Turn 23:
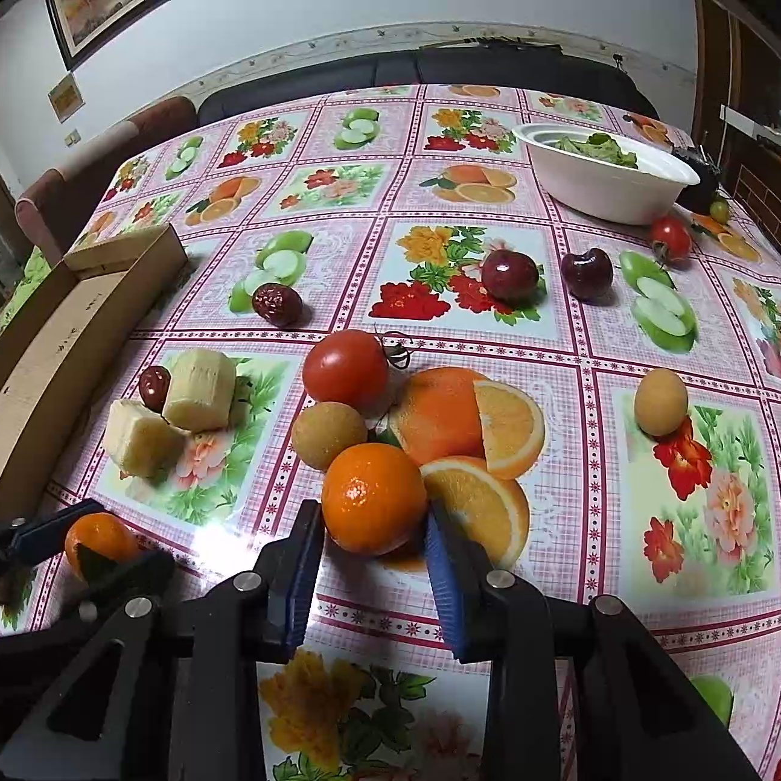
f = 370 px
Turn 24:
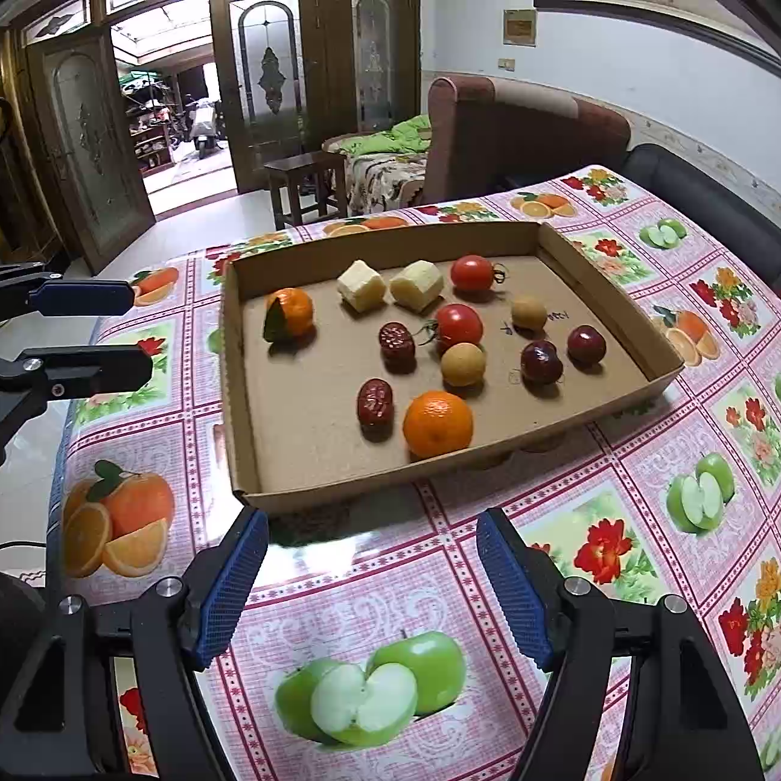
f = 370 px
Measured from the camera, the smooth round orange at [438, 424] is 17.5 cm away.
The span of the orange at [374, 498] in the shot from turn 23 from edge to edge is 3.2 cm.
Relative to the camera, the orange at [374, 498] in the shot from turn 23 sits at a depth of 10.3 cm.
